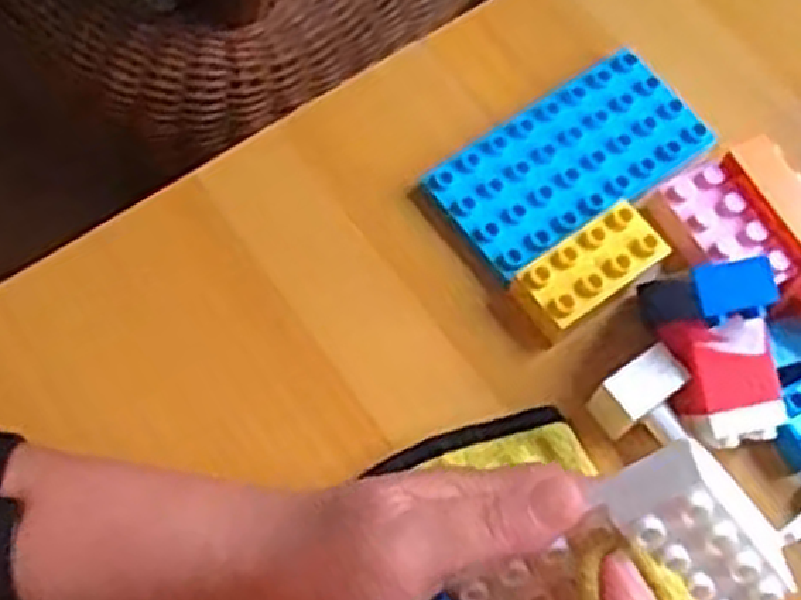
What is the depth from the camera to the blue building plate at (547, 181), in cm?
50.3
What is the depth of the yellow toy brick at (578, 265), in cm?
47.9
